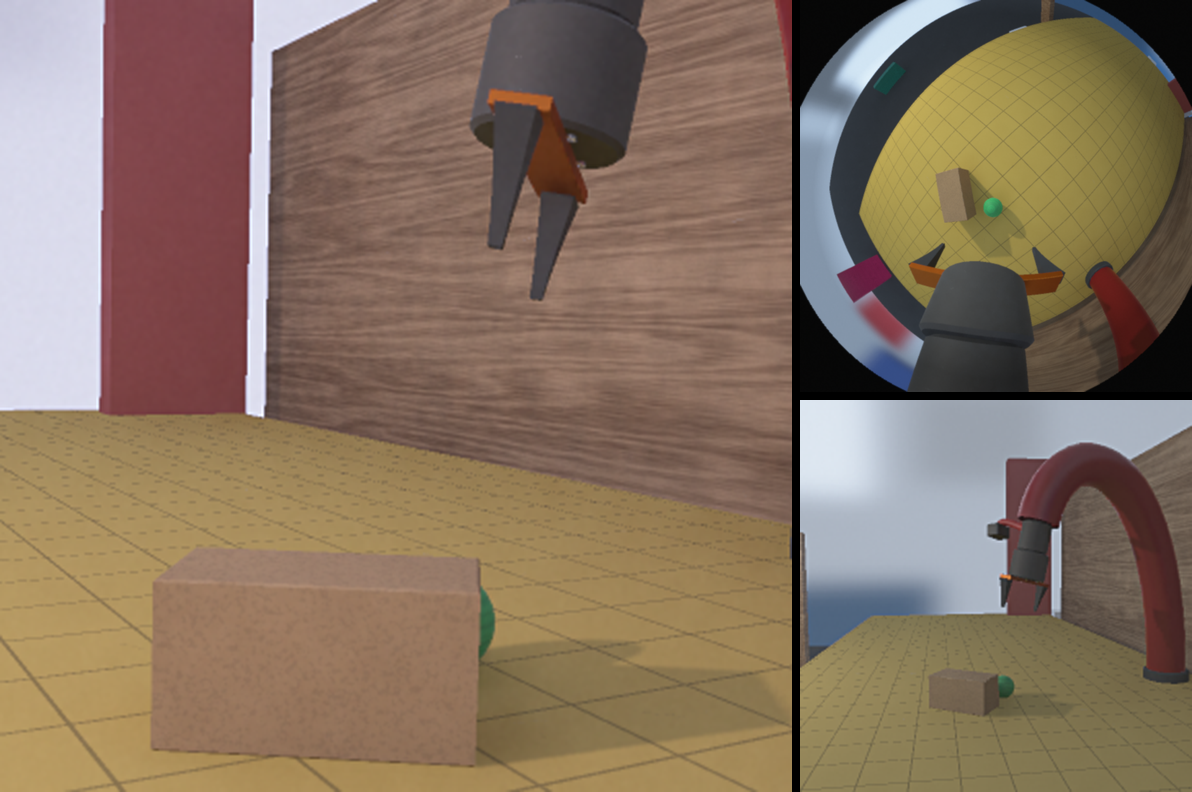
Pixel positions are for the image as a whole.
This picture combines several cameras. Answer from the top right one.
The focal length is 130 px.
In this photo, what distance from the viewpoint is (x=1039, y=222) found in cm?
27.8

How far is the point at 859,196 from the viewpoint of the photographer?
1.39 meters

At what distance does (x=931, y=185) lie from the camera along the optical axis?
31.6 cm

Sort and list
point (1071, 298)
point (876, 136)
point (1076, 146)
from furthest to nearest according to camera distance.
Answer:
point (876, 136) > point (1071, 298) > point (1076, 146)

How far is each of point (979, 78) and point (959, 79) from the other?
6.3cm

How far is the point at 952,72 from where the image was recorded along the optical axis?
279 mm

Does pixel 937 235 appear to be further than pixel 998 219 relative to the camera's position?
Yes

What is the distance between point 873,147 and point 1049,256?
2273 millimetres

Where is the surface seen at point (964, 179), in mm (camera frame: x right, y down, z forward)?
(-63, -34, 266)

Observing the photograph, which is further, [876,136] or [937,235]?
[876,136]

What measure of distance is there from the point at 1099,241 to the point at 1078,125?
0.29 metres

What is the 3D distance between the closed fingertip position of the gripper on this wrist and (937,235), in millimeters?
246

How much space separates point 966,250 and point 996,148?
0.842 feet

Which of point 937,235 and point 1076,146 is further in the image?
point 937,235

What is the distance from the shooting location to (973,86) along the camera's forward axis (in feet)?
0.90

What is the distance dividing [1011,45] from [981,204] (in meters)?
0.53

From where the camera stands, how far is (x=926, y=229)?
331 mm

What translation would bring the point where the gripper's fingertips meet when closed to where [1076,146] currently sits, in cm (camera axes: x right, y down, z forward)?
(18.9, -16.9, 11.2)

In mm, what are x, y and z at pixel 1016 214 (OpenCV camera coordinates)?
(43, 39, 285)

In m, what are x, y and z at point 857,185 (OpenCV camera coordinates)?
(-2.390, -0.175, 1.397)

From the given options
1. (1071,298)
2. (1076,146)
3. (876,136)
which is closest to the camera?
(1076,146)

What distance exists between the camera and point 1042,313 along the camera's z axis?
0.29 metres

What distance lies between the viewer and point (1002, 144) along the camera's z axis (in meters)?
0.28

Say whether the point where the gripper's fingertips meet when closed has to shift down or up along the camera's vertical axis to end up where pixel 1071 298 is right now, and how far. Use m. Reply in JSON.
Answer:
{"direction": "down", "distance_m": 0.256}

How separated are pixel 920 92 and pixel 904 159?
1438mm

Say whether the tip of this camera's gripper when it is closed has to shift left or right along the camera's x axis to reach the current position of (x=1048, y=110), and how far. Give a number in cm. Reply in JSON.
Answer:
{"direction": "right", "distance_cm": 13.2}

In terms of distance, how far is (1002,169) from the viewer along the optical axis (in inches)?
11.09
